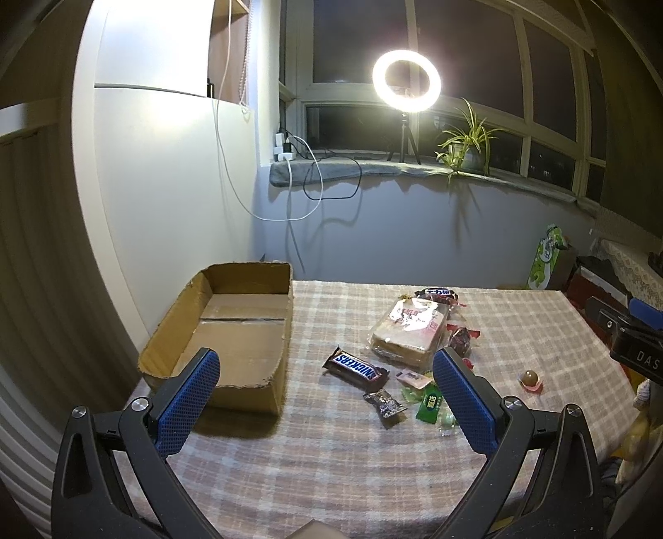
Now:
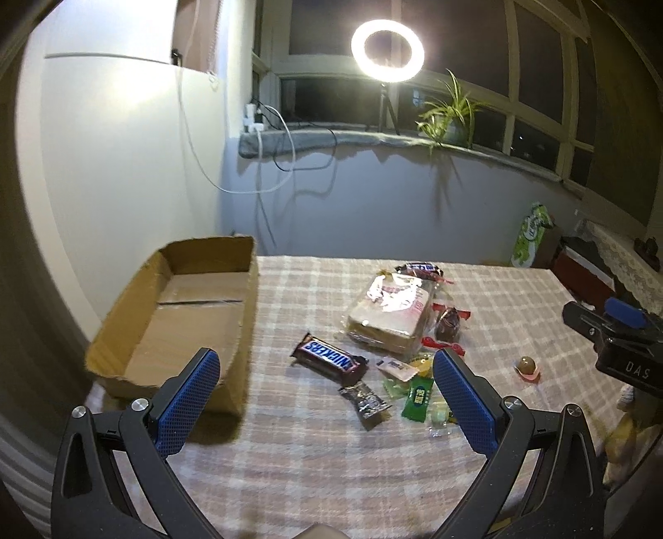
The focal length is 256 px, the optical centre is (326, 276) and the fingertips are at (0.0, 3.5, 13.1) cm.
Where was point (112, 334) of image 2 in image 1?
[161, 343]
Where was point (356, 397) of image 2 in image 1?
[378, 401]
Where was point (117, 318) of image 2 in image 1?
[165, 329]
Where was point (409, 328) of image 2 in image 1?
[424, 345]
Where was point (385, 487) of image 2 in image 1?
[400, 477]
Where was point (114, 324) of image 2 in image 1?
[163, 334]
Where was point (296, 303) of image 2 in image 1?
[327, 323]
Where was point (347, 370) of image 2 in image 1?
[371, 379]
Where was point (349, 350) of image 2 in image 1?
[373, 363]
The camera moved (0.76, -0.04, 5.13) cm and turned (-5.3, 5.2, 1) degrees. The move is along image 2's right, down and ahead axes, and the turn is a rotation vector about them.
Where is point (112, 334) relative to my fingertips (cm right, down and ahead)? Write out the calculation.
Same point in image 1: (161, 343)
Lens distortion: too large to triangulate
Estimated depth ~ 21.2 cm
Right of the camera ~ -24.7 cm
Down from the camera ~ 6.7 cm
Offset = (right, down, depth) - fingertips = (-24.7, 6.7, 21.2) - (0.0, 3.5, 13.1) = (-24.7, 3.2, 8.1) cm
Is that point where the fingertips would close? no
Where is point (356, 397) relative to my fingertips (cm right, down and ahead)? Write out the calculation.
Same point in image 1: (378, 401)
Lens distortion: too large to triangulate
Estimated depth ~ 22.4 cm
Right of the camera ~ 2.8 cm
Down from the camera ~ 11.6 cm
Offset = (right, down, depth) - fingertips = (2.8, 11.6, 22.4) - (0.0, 3.5, 13.1) = (2.8, 8.1, 9.3) cm
Is that point where the fingertips would close? no
